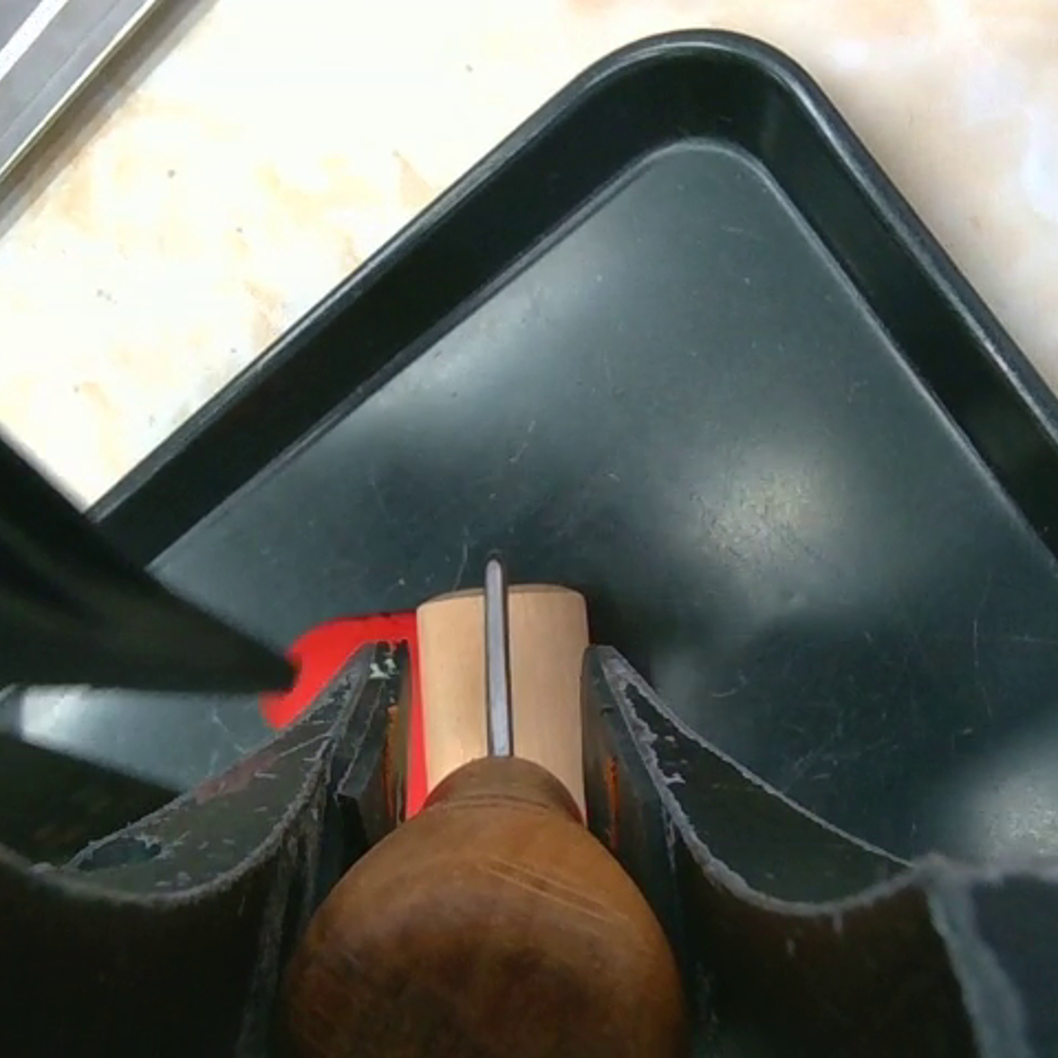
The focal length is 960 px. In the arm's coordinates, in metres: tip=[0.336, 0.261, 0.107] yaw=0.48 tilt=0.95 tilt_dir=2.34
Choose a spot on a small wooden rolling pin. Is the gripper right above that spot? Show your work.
Small wooden rolling pin: pixel (479, 948)
Where the gripper would land: (643, 627)
Error right in the picture ≈ 0.029 m (measured parallel to the ground, though from here the point appears left of the landing spot)
Error up in the picture ≈ -0.011 m
Picture right, in the arm's axes = (cos(yaw), sin(yaw)) = (cos(0.48), sin(0.48)) = (0.887, 0.462)
Picture up, in the arm's axes = (-sin(yaw), cos(yaw)) = (-0.462, 0.887)
Move = error right × picture right + error up × picture up = 0.029 × (0.887, 0.462) + (-0.011) × (-0.462, 0.887) = (0.031, 0.004) m
New position = tip + move = (0.336, 0.261) + (0.031, 0.004) = (0.367, 0.265) m
Length of the move = √(0.031² + 0.004²) = 0.031 m
Lined up (within 0.02 m)? 0.031 ≥ 0.02, so no
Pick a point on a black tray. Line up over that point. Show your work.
Black tray: pixel (668, 380)
Where the gripper would land: (643, 627)
Error right in the picture ≈ 0.006 m
Error up in the picture ≈ 0.061 m
Picture right, in the arm's axes = (cos(yaw), sin(yaw)) = (cos(0.48), sin(0.48)) = (0.887, 0.462)
Picture up, in the arm's axes = (-sin(yaw), cos(yaw)) = (-0.462, 0.887)
Move = error right × picture right + error up × picture up = 0.006 × (0.887, 0.462) + 0.061 × (-0.462, 0.887) = (-0.023, 0.057) m
New position = tip + move = (0.336, 0.261) + (-0.023, 0.057) = (0.313, 0.318) m
Length of the move = √((-0.023)² + 0.057²) = 0.061 m
Lined up before the move (within 0.02 m)? 0.061 ≥ 0.02, so no
